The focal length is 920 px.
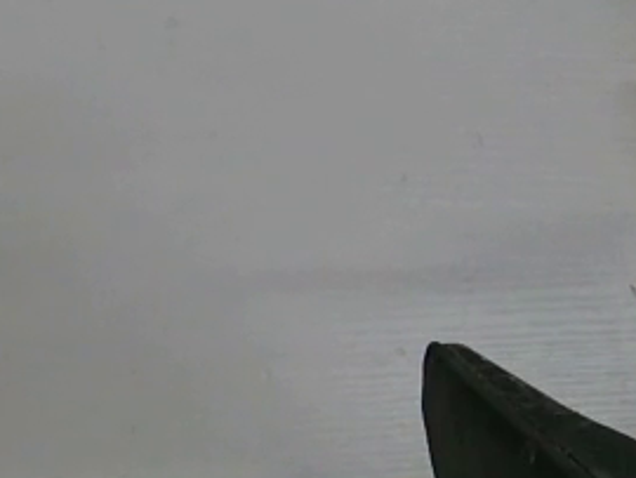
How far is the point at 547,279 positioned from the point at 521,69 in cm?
8.9

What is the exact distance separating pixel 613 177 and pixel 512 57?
0.206ft

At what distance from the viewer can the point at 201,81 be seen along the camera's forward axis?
36.9 centimetres

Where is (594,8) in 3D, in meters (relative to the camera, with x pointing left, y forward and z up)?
(-0.112, 0.395, 0.094)

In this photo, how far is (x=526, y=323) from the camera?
0.342 metres

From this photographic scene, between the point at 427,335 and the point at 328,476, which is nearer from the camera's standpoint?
the point at 328,476

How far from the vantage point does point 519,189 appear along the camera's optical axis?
0.361 metres

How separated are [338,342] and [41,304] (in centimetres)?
10.9

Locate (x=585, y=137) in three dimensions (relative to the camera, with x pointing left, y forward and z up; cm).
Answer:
(-10.3, 37.2, 3.9)

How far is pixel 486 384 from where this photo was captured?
122 millimetres

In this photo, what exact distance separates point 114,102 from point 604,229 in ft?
0.637

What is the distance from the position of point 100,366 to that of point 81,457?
3.3 centimetres

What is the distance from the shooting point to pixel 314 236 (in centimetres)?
34.8

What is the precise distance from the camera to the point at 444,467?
139 millimetres

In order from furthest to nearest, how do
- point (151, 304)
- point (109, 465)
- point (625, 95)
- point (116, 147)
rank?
1. point (625, 95)
2. point (116, 147)
3. point (151, 304)
4. point (109, 465)

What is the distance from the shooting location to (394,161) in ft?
1.188

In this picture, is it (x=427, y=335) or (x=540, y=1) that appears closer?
(x=427, y=335)

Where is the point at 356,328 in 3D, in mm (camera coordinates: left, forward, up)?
(-13, 336, -32)

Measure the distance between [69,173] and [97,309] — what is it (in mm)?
57

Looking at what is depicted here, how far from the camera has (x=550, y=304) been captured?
1.132ft

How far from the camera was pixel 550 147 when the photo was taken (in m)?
0.369

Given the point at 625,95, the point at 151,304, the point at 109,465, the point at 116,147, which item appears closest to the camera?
the point at 109,465

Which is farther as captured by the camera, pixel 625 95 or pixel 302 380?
pixel 625 95
